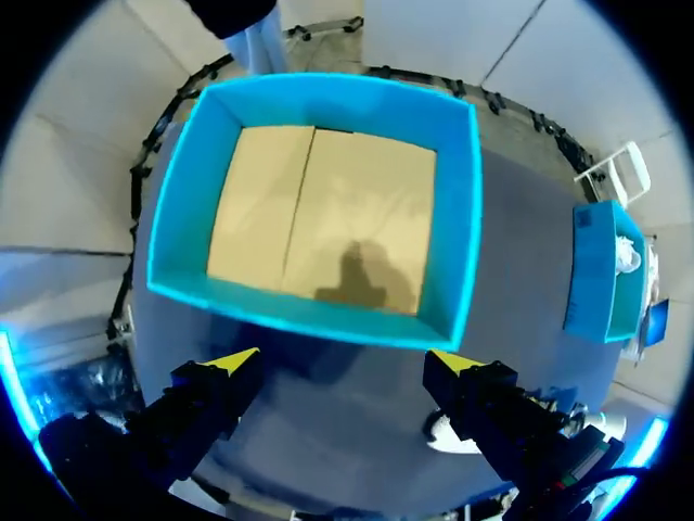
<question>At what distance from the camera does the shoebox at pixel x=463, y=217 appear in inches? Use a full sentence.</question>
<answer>The distance between the lens and the shoebox at pixel x=463, y=217 is 9.0 inches.</answer>
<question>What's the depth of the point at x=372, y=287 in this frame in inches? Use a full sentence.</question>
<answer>The point at x=372, y=287 has a depth from the camera of 13.6 inches.</answer>
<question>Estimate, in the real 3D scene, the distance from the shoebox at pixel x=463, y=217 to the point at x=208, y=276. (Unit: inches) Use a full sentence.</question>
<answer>The real-world distance between the shoebox at pixel x=463, y=217 and the point at x=208, y=276 is approximately 15.1 inches.</answer>
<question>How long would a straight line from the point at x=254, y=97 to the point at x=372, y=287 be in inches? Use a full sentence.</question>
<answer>Taking depth into account, the point at x=254, y=97 and the point at x=372, y=287 are 13.5 inches apart.</answer>
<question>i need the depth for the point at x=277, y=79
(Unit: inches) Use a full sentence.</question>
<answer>From the lens, the point at x=277, y=79 is about 8.5 inches away.</answer>
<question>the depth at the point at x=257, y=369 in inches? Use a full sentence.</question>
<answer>The point at x=257, y=369 lies at roughly 3.6 inches from the camera.</answer>
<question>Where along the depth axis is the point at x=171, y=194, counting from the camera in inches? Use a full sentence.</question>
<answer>The distance from the camera to the point at x=171, y=194 is 8.9 inches.</answer>
